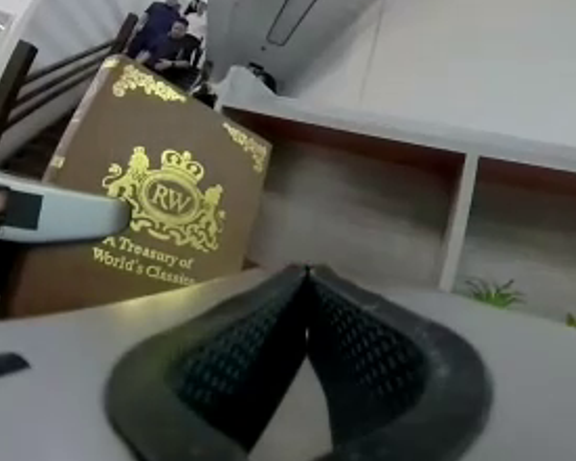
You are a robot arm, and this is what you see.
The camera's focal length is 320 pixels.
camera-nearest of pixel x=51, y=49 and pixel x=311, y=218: Pixel x=311, y=218.
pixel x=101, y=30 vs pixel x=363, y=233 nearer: Pixel x=363, y=233.
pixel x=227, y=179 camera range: 255 mm.
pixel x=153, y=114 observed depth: 209 mm.
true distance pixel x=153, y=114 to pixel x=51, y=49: 3455 mm.
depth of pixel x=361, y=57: 1915 mm.
